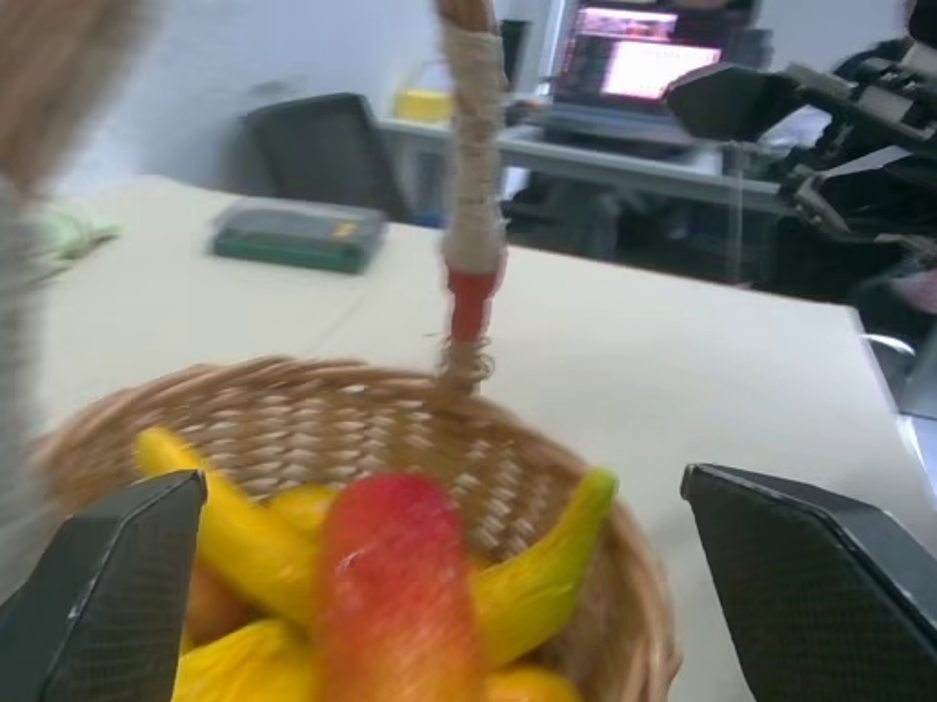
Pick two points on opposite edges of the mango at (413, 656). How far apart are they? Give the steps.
Physical size ≈ 4.3 cm
Endpoints: (315, 655), (482, 658)
Size in the image = sqrt((482 - 315)^2 + (658 - 655)^2) = 167 px
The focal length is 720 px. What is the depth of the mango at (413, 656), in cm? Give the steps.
Distance = focal length * physical size / size in the image = 720 * 4.3 / 167 = 18.5 cm
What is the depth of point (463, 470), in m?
0.28
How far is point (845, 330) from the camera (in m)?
0.63
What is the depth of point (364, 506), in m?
0.21
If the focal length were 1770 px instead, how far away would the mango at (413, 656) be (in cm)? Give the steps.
Distance = focal length * physical size / size in the image = 1770 * 4.3 / 167 = 45.6 cm
